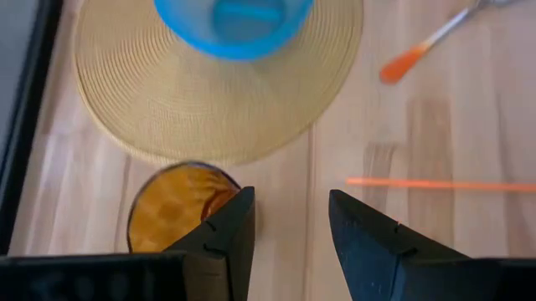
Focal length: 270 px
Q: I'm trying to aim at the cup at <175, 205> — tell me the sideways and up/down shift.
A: 7.7 centimetres to the left, then 4.4 centimetres down.
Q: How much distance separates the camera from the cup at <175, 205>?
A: Approx. 18.9 centimetres.
